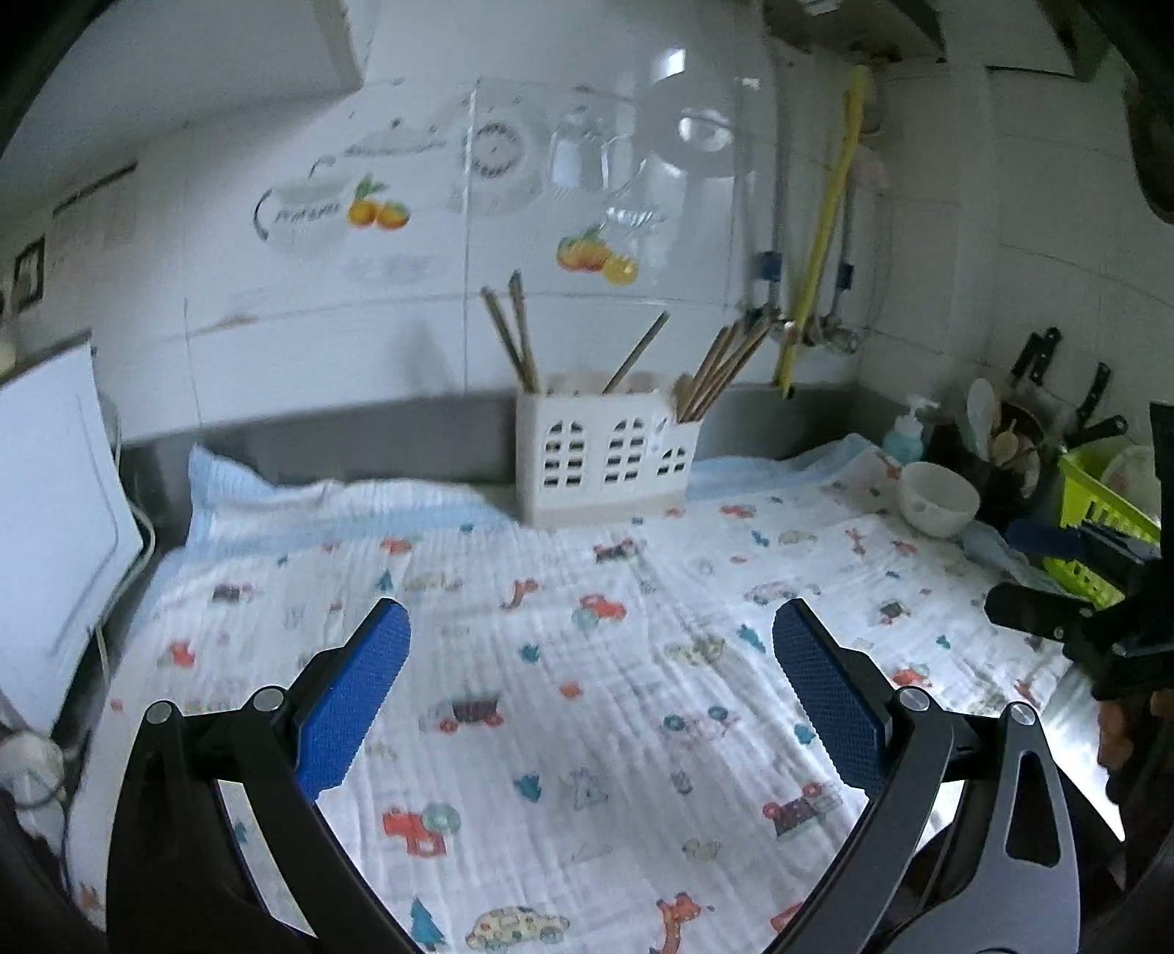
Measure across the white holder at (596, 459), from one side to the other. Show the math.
Physical span ≈ 15.5 cm
Edges: (605, 374), (611, 520)
Span in pixels = √((611 - 605)² + (520 - 374)²) = 146 px
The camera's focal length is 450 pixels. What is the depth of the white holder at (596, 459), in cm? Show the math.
Distance = focal length × physical span / span in pixels = 450 × 15.5 / 146 = 47.8 cm
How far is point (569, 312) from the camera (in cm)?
48.4
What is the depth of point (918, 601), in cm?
35.9
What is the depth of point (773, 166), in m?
0.475
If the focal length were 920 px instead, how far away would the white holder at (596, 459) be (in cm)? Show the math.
Distance = focal length × physical span / span in pixels = 920 × 15.5 / 146 = 97.7 cm
